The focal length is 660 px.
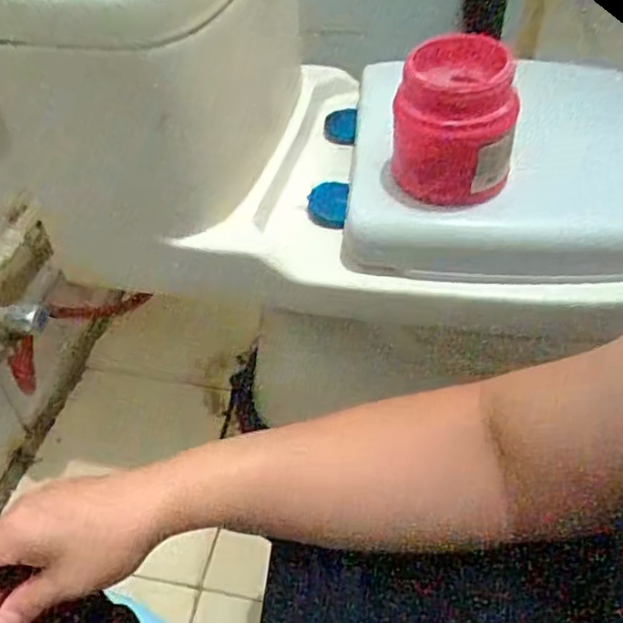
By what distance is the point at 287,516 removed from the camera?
0.384 m

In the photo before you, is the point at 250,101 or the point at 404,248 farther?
the point at 250,101

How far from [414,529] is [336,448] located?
66mm

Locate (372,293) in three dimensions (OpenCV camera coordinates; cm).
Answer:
(5.5, -1.6, 58.8)

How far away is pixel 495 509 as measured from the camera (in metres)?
0.386

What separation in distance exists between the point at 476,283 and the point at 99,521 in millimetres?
363

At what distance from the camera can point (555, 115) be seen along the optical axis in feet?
1.667

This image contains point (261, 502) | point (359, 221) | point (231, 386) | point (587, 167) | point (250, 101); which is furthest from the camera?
point (231, 386)

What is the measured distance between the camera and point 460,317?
1.950 feet

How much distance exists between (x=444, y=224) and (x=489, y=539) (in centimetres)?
27.5

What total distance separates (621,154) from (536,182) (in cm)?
6.7

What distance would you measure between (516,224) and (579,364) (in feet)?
0.682

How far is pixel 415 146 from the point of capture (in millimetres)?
527

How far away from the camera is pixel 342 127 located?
0.756m

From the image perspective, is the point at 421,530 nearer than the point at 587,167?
Yes

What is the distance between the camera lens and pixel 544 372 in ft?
1.269

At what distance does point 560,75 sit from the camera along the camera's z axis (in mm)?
493

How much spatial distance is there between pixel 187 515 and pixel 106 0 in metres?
0.423

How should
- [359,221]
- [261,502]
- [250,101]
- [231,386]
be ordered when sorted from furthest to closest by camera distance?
[231,386], [250,101], [359,221], [261,502]

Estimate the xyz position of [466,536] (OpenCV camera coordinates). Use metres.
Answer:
(0.092, 0.133, 0.388)

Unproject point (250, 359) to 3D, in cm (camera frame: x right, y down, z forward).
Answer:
(-9.4, 7.4, 101.8)

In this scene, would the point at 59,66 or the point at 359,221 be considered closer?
the point at 359,221

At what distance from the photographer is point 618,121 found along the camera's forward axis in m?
0.508
